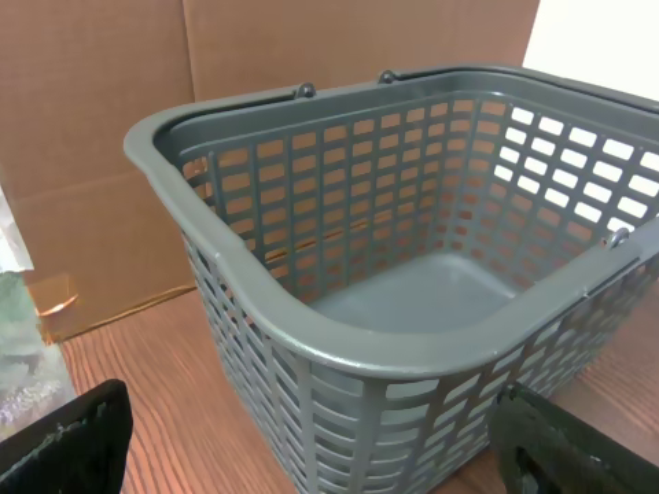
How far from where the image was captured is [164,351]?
493mm

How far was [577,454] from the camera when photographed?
0.067 m

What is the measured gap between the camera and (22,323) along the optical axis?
46.4 cm

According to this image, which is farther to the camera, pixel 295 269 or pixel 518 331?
pixel 295 269

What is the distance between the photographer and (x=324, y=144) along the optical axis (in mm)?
423

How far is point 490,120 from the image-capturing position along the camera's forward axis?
0.514 m

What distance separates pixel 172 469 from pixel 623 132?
0.511m

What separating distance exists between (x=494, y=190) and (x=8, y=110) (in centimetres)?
50.3

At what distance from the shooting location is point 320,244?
0.483 meters

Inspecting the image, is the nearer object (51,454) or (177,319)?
(51,454)

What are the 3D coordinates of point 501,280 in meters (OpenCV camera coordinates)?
(0.213, 0.042, 0.565)

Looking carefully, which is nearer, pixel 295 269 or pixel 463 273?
pixel 295 269

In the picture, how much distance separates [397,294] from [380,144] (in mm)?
182

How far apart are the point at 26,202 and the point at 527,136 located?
20.14 inches

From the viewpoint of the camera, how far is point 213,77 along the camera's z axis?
460 mm

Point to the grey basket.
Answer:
[153,137]

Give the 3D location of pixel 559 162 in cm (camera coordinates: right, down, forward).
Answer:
(23.7, -8.7, 47.1)

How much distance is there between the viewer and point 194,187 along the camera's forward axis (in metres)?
0.360

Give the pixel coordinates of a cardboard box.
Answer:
(72, 111)
